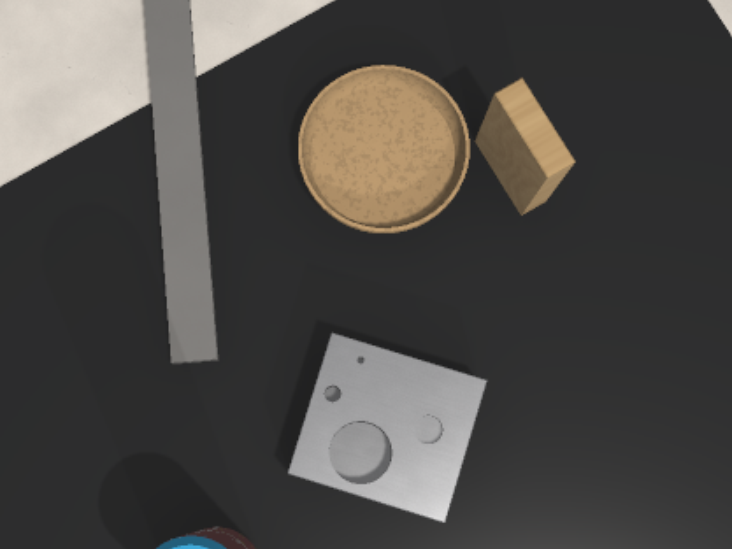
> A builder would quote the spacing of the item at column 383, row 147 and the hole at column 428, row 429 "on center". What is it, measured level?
6.6 inches
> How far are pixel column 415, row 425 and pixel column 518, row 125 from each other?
6.8 inches
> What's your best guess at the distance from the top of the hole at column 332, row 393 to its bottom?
0.4 inches
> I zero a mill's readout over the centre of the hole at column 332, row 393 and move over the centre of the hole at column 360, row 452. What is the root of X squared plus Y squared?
1.4 inches
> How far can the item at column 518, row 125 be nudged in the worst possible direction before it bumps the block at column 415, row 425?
4.1 inches
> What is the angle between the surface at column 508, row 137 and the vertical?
0°
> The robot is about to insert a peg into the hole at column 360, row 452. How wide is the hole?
1.4 inches
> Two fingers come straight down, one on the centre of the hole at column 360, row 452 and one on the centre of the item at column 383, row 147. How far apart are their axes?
7.0 inches
